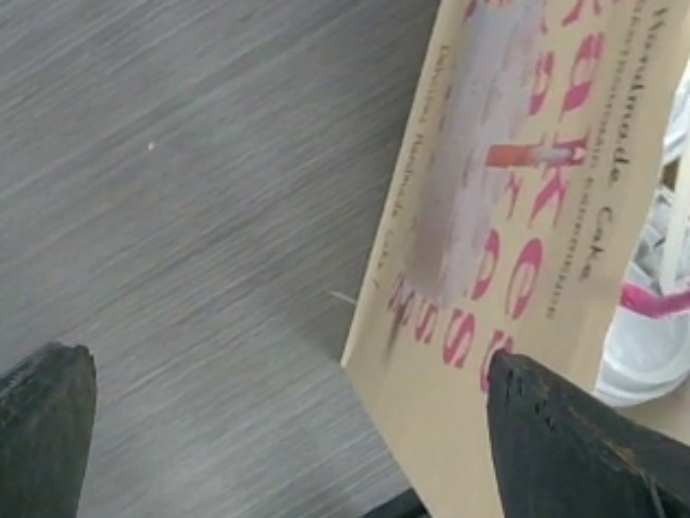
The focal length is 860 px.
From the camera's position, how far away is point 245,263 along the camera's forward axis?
42.6cm

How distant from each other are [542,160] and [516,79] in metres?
0.046

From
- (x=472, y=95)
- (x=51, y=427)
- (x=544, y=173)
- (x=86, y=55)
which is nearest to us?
(x=51, y=427)

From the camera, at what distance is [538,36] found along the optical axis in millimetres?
260

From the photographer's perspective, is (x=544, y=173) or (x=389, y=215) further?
(x=389, y=215)

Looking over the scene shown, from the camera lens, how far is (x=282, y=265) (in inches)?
16.85

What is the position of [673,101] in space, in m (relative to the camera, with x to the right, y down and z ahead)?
(0.062, -0.030, 0.165)

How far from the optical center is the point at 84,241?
1.369ft

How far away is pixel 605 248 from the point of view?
0.175 meters

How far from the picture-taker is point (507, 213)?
0.248 meters

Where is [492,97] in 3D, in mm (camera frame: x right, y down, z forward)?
(49, -54, 288)

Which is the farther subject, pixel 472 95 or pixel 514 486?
pixel 472 95

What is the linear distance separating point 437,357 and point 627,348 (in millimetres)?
88

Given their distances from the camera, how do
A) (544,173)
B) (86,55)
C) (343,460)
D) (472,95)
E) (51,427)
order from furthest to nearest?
(343,460)
(86,55)
(472,95)
(544,173)
(51,427)

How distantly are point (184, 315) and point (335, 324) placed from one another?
0.075 meters

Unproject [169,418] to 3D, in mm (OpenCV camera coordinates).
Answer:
(-89, 80, 430)

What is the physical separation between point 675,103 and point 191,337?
29.7 centimetres

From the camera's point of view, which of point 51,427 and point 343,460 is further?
point 343,460

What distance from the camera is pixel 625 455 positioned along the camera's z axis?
0.094 m

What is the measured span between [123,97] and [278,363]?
0.152 m

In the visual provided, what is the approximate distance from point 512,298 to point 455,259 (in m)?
0.055

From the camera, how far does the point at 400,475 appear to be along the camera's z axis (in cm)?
44.6

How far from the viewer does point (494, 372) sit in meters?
0.145
